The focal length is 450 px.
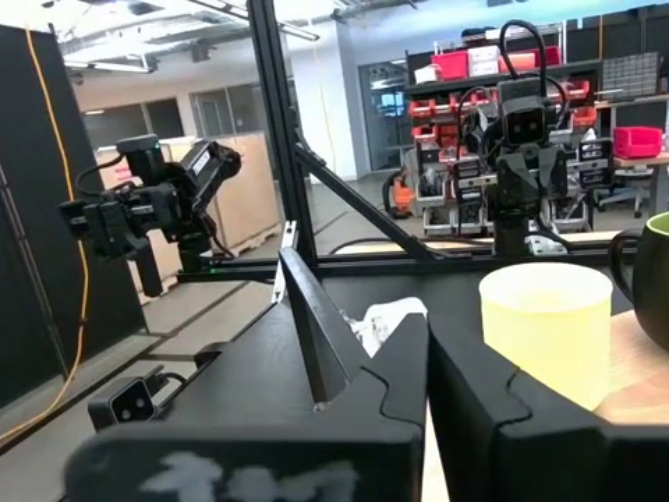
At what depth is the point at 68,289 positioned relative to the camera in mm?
2234

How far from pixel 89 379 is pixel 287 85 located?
2098 mm

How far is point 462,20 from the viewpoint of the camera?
14.074 ft

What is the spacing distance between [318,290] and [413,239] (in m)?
0.519

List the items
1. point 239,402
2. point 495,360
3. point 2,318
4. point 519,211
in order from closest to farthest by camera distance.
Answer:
1. point 495,360
2. point 239,402
3. point 519,211
4. point 2,318

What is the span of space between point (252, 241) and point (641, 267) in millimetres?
3685

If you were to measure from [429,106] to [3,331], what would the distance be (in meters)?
2.073

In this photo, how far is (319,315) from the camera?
203 mm

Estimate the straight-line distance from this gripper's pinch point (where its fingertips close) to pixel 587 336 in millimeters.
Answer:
211

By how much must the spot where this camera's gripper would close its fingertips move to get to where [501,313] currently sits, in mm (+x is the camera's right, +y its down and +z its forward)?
(84, 21, 169)

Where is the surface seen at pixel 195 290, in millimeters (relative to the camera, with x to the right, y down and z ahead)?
(-980, 284, 3333)

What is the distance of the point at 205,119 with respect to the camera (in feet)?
15.858

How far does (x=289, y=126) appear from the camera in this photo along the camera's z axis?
73.7 cm

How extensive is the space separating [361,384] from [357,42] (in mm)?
5188

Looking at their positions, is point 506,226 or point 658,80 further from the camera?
point 658,80

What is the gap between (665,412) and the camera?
0.282m

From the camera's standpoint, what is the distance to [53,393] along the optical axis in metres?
2.142

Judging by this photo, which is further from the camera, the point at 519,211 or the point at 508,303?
the point at 519,211

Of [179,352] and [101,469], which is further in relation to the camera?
[179,352]

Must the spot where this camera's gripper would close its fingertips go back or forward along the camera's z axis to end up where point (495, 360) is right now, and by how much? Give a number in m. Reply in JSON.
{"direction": "back", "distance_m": 0.033}

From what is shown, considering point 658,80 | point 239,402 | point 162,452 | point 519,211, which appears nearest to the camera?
point 162,452

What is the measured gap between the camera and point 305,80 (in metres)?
4.955

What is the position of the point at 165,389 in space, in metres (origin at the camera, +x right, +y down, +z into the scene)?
(-0.191, 0.158, 0.534)

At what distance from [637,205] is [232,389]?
138.72 inches

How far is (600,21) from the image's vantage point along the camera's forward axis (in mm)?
3359

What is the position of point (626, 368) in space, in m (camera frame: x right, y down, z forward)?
(0.230, 0.093, 0.333)

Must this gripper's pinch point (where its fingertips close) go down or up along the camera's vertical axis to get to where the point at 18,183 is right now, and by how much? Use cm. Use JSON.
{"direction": "up", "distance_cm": 30.8}
